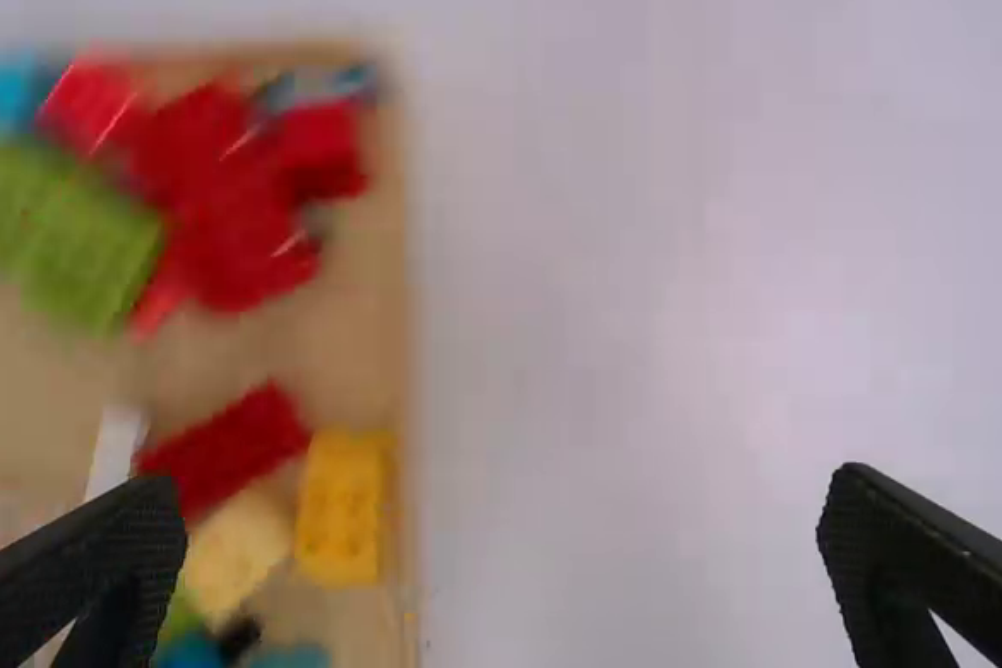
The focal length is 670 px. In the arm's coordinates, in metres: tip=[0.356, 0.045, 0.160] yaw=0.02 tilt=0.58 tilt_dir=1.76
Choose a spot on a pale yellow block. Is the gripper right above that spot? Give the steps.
Pale yellow block: at (244, 540)
Where the gripper would land: (553, 394)
Offset right in the picture ≈ -0.125 m
Offset up in the picture ≈ -0.058 m
Picture right, in the arm's axes = (cos(yaw), sin(yaw)) = (cos(0.02), sin(0.02)) = (1.000, 0.020)
Picture up, in the arm's axes = (-sin(yaw), cos(yaw)) = (-0.020, 1.000)
Move = offset right * picture right + offset up * picture up = -0.125 * (1.000, 0.020) + (-0.058) * (-0.020, 1.000) = (-0.124, -0.061) m
New position = tip + move = (0.356, 0.045) + (-0.124, -0.061) = (0.232, -0.016) m
Distance to move = sqrt((-0.124)^2 + (-0.061)^2) = 0.138 m
Lined up (within 0.02 m)? 0.138 >= 0.02, so no
